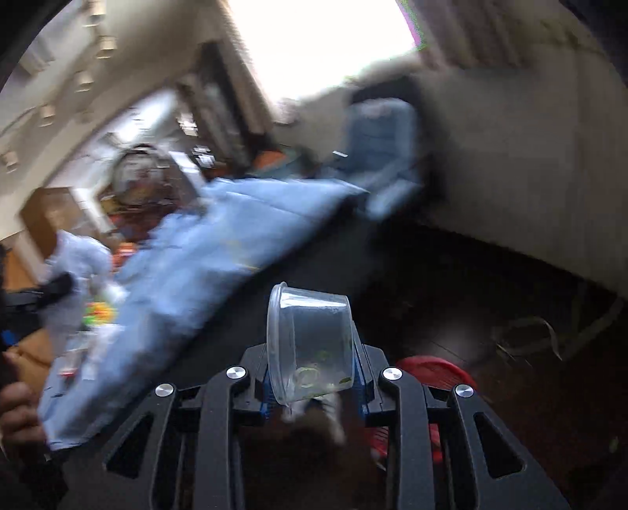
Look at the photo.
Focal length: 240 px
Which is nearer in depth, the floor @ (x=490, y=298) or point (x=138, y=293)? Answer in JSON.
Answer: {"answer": "point (x=138, y=293)"}
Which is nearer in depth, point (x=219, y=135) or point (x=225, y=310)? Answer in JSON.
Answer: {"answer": "point (x=225, y=310)"}
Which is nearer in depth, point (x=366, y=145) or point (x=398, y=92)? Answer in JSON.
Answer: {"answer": "point (x=398, y=92)"}
